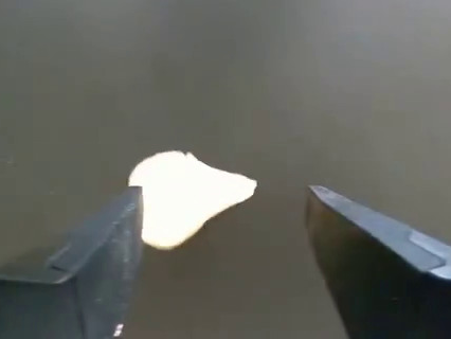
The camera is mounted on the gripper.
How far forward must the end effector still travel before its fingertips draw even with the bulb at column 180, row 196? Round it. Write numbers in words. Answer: six centimetres
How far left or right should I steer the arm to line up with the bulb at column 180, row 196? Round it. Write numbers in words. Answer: two centimetres left
